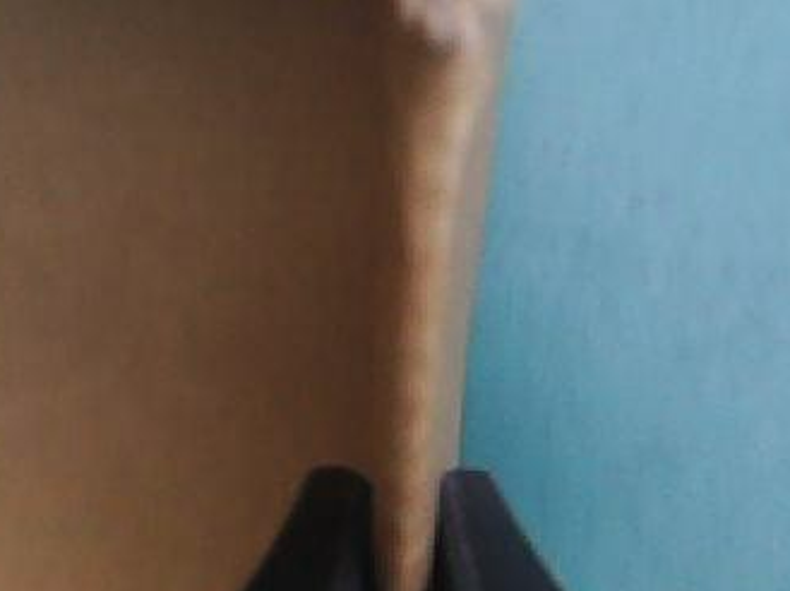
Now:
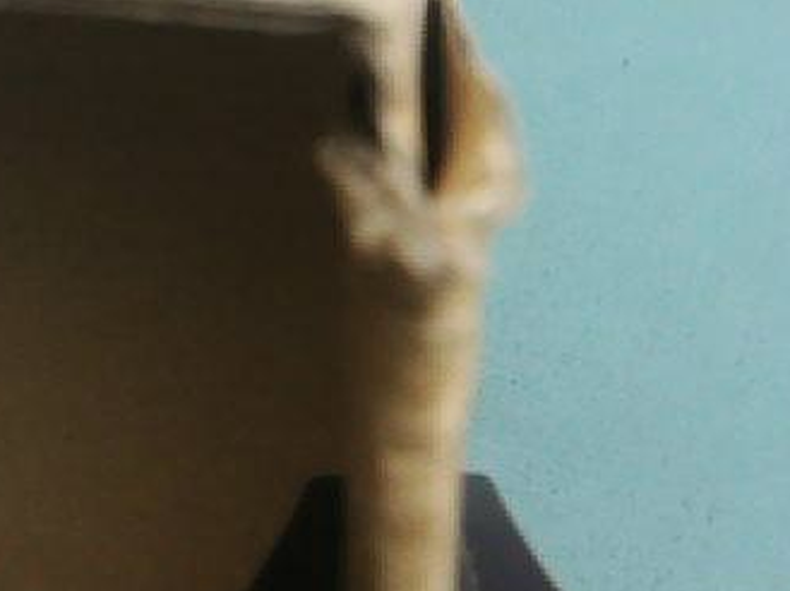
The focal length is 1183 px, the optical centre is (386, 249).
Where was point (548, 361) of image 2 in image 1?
out of view
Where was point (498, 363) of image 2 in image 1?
out of view
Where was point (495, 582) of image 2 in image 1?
on the gripper
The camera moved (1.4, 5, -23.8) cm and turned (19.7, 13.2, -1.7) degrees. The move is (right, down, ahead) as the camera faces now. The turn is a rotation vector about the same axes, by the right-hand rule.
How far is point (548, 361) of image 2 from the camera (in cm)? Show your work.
Same point in image 1: out of view, so can't triangulate
Depth ≈ 46.6 cm
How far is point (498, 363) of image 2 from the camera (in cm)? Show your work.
Same point in image 1: out of view, so can't triangulate
Depth ≈ 46.1 cm
